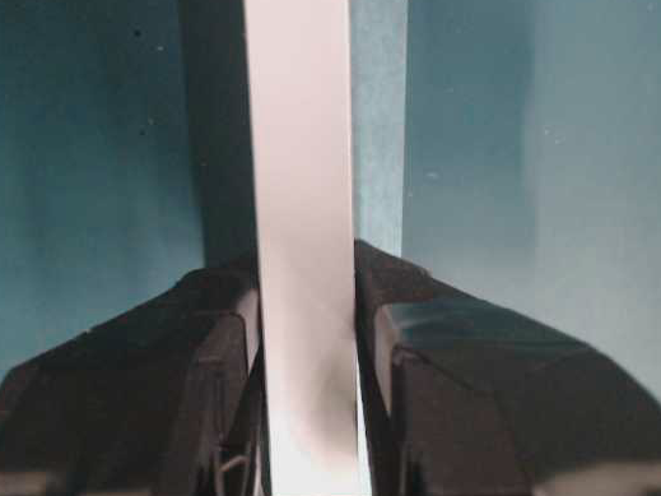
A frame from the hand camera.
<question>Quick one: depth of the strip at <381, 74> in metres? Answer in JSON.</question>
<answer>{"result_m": 0.146}</answer>
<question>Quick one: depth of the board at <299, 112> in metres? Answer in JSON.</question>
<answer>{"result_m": 0.120}</answer>
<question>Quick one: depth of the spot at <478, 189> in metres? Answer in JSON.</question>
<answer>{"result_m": 0.154}</answer>
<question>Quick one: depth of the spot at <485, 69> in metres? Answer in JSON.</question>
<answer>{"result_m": 0.147}</answer>
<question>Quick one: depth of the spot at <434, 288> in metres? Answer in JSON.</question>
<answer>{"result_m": 0.114}</answer>
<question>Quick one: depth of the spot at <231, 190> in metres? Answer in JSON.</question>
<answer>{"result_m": 0.153}</answer>
